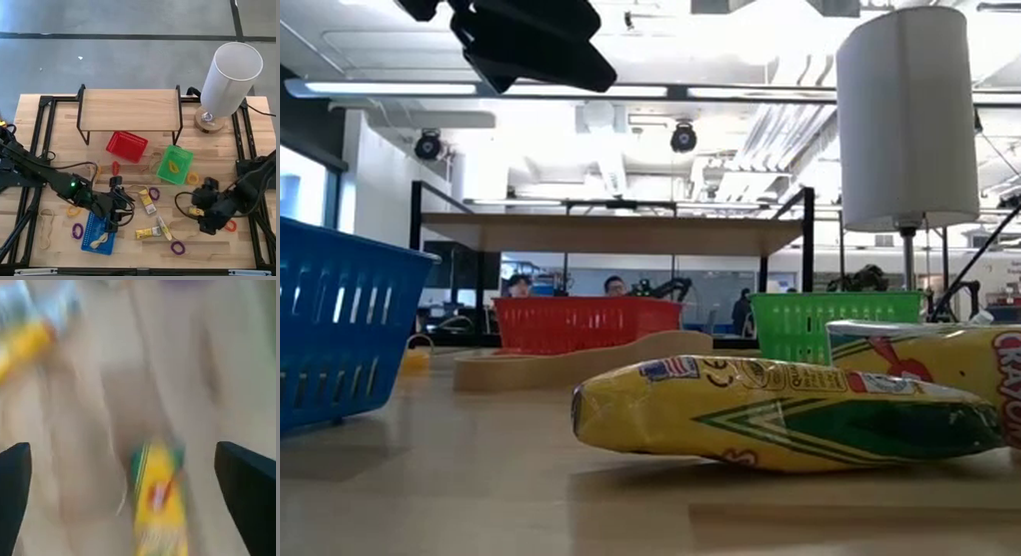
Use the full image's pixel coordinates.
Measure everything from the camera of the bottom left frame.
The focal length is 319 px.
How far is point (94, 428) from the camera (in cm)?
24.5
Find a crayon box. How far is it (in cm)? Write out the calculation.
Location: (157, 507)
Edges: (134, 509), (184, 508)
Apparent size = sqrt((184 - 134)**2 + (509 - 508)**2) = 50 px
True size ~ 3.3 cm
Distance from the camera = focal length * true size / apparent size = 319 * 3.3 / 50 = 21.1 cm
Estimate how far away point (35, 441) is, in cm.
25.0
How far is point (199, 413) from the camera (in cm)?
23.6
